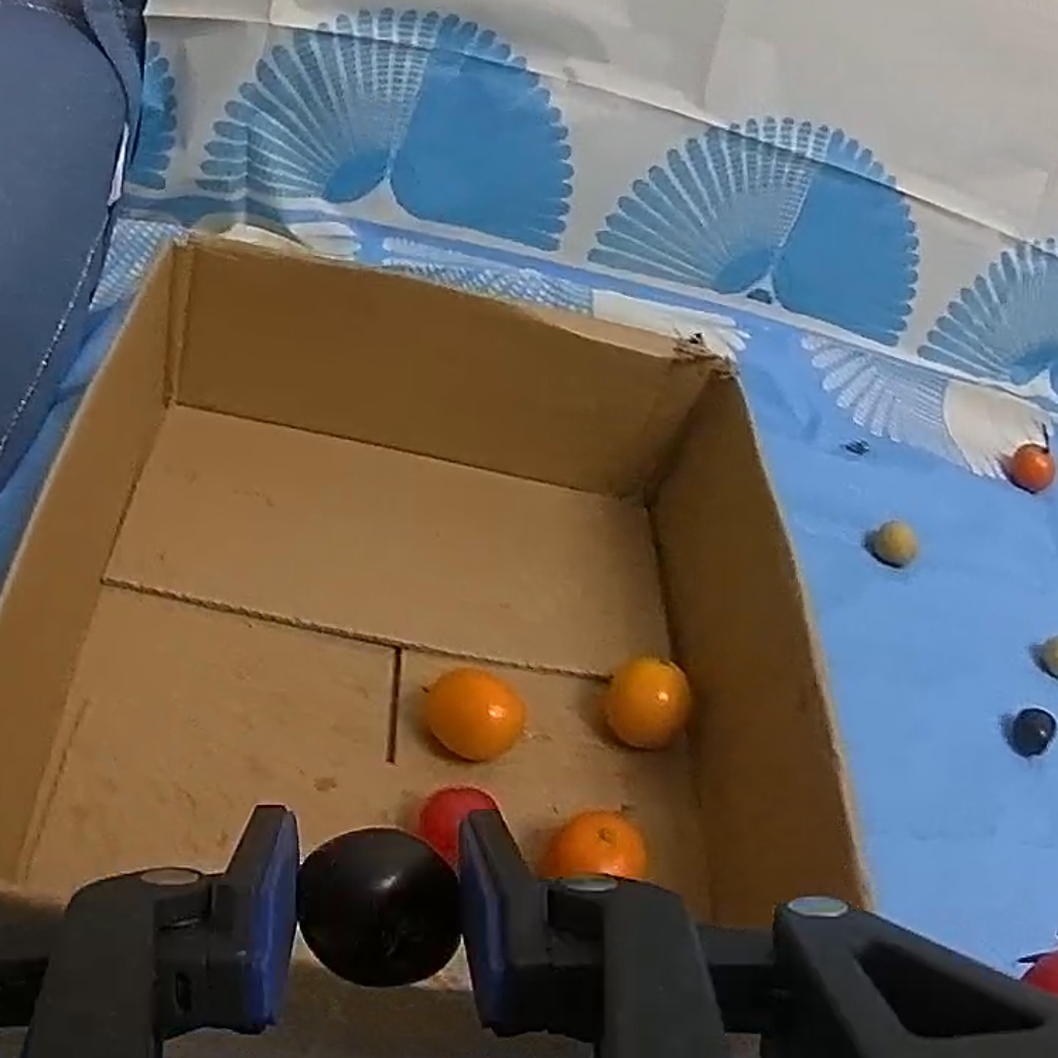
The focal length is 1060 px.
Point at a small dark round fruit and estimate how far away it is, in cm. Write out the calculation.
Location: (375, 893)
Edge pixels: (379, 828), (379, 986)
Apparent size = 986 − 828 = 158 px
Physical size ≈ 2.1 cm
Distance from the camera = focal length × physical size / apparent size = 1060 × 2.1 / 158 = 14.1 cm
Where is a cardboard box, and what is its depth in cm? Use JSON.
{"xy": [327, 484], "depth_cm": 52.1}
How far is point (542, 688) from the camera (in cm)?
46.3
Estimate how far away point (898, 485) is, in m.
0.660
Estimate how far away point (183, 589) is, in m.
0.457
